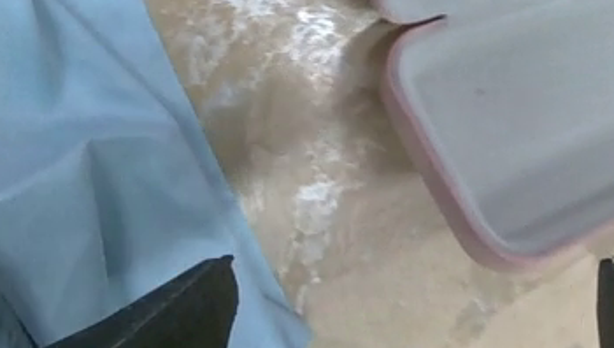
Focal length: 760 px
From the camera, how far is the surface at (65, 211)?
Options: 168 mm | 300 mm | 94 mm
168 mm
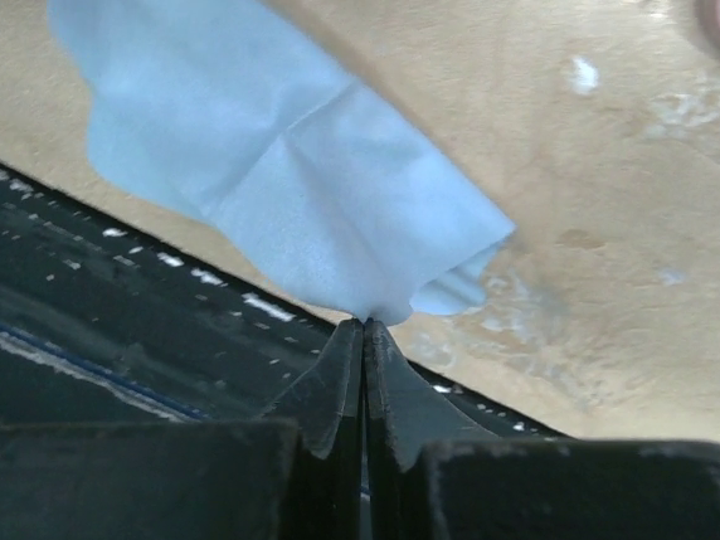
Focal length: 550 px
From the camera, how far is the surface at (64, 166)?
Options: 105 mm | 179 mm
179 mm
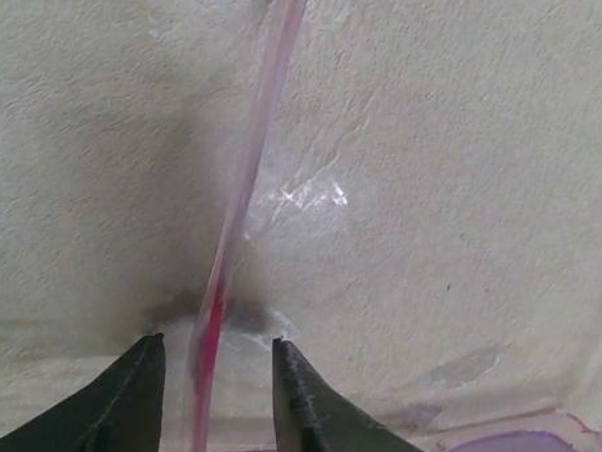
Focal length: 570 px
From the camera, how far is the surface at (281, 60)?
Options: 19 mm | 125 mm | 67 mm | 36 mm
125 mm
